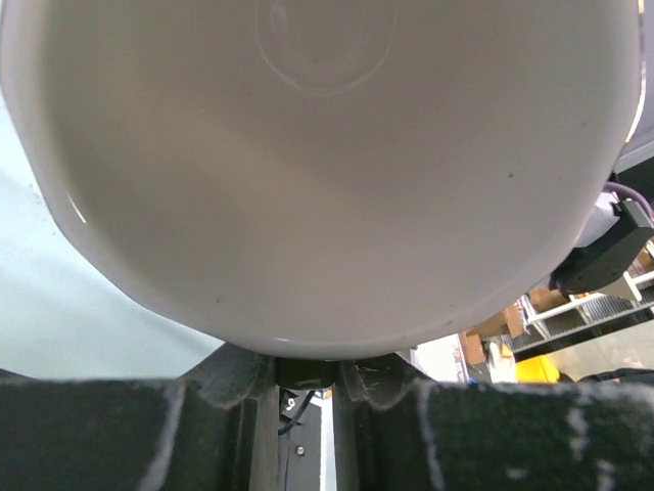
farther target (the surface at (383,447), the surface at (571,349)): surface at (571,349)
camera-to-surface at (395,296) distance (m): 0.09
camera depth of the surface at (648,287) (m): 3.76
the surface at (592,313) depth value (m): 3.93
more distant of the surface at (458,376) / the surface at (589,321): surface at (589,321)
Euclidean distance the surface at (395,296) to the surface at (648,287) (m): 4.56
